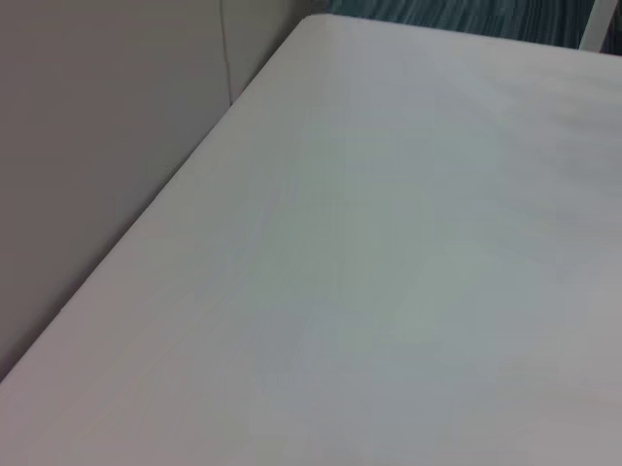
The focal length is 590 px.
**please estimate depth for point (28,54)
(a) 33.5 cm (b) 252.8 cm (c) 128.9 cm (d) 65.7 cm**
(a)

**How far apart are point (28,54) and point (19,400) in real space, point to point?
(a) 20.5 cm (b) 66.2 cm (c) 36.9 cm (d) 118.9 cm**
(a)

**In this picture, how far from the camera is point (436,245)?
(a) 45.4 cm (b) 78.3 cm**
(a)

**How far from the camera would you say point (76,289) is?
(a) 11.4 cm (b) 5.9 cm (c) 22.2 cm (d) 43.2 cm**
(d)

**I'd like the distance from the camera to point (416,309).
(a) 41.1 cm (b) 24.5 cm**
(a)

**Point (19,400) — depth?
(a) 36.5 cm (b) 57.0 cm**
(a)

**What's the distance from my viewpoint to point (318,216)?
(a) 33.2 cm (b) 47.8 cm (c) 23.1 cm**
(b)

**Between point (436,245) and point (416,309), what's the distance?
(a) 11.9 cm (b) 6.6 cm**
(b)

